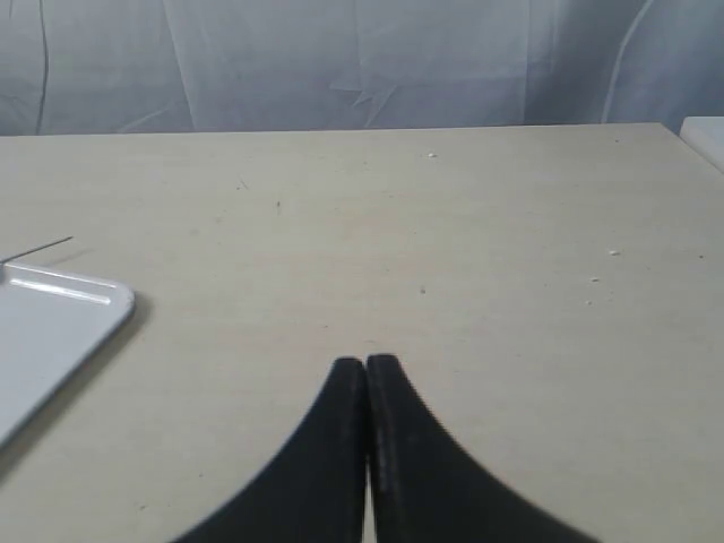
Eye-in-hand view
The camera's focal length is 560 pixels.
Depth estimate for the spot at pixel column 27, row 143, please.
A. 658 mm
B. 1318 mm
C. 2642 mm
A
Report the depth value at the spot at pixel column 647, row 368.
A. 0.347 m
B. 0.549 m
A
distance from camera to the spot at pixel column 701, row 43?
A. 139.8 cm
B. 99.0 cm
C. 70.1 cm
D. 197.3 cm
C
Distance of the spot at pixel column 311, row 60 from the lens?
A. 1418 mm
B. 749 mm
B
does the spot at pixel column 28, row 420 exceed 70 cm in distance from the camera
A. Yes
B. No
B
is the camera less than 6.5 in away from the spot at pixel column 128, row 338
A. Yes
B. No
B
